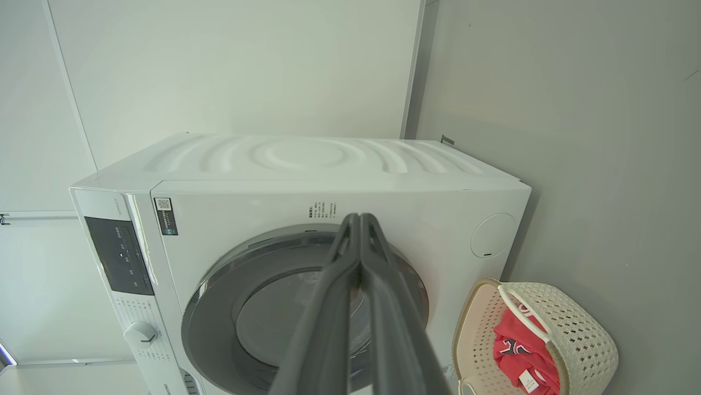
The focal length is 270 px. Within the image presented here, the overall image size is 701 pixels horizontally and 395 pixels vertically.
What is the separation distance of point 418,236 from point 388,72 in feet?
1.647

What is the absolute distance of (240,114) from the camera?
0.684 m

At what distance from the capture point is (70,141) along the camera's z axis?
0.625 metres

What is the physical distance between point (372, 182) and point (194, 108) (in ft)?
1.790

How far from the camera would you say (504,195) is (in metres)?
0.387

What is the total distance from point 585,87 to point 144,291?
641 mm

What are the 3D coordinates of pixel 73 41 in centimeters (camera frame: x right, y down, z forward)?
(-61.1, -34.4, 55.9)

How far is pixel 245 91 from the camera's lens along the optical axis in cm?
66.3

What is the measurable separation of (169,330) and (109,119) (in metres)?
0.553

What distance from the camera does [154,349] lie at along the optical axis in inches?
15.35

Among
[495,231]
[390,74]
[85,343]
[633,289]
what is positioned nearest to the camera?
[633,289]

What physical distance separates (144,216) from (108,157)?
54.1 centimetres

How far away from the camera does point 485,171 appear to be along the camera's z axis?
0.445m

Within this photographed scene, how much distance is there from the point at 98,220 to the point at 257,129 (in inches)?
18.18

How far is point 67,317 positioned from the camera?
891 mm

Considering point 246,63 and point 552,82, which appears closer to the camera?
point 552,82

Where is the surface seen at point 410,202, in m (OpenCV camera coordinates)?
(0.080, 0.009, 0.354)

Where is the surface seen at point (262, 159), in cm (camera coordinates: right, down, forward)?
(-13.1, -5.5, 40.4)

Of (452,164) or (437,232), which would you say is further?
(452,164)

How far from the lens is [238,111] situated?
2.230 ft

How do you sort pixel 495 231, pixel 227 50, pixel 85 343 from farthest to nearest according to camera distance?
pixel 85 343 → pixel 227 50 → pixel 495 231

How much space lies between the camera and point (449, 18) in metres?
0.589

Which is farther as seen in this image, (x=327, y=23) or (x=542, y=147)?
(x=327, y=23)
